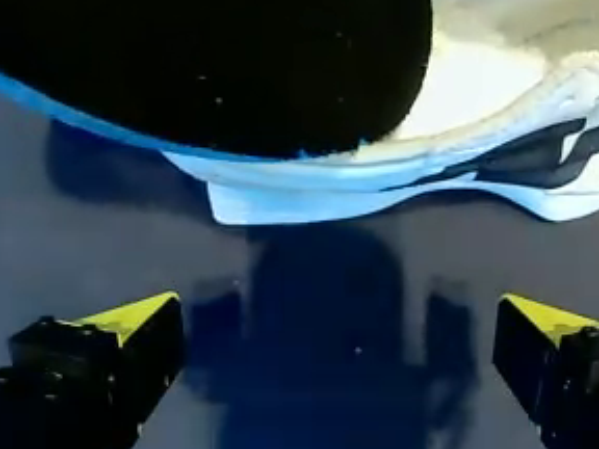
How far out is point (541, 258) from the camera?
0.618 feet

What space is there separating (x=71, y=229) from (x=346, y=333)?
0.146 m

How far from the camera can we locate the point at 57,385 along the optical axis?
60 millimetres

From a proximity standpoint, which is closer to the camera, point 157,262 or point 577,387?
point 577,387

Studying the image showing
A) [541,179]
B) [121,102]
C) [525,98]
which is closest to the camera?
[121,102]

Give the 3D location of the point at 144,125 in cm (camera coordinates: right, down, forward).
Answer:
(-2.4, -1.4, 6.3)

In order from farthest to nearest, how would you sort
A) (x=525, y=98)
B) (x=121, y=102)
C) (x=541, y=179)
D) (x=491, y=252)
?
(x=491, y=252)
(x=541, y=179)
(x=525, y=98)
(x=121, y=102)

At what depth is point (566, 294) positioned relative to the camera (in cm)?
18.7

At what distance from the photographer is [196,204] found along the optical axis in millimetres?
202

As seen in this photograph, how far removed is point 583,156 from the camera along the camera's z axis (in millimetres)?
138

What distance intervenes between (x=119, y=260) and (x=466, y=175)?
164mm

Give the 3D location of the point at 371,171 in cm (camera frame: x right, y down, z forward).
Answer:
(1.9, -1.4, 11.7)

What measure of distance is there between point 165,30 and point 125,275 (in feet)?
0.551

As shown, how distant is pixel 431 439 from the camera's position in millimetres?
191

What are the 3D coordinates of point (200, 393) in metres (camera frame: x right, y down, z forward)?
(-0.049, 0.084, 0.200)

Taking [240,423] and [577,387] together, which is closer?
[577,387]

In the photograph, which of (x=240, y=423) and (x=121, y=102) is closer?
(x=121, y=102)

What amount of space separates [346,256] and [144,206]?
0.325ft

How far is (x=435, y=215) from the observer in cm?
19.3

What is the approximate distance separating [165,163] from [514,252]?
0.172 m

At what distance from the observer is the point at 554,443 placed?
78 millimetres

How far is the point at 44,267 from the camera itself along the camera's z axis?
20.9 cm

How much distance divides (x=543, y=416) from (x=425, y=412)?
0.116 metres
